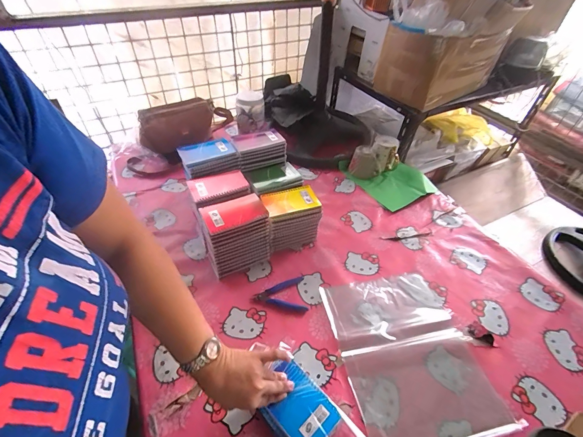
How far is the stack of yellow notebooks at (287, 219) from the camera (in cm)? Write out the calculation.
Edge pixels: (288, 189), (299, 248)
True size ~ 15.3 cm
Apparent size = sqrt((299 - 288)**2 + (248 - 189)**2) = 60 px
Focal length ~ 300 px
Depth = focal length * true size / apparent size = 300 * 15.3 / 60 = 76.5 cm
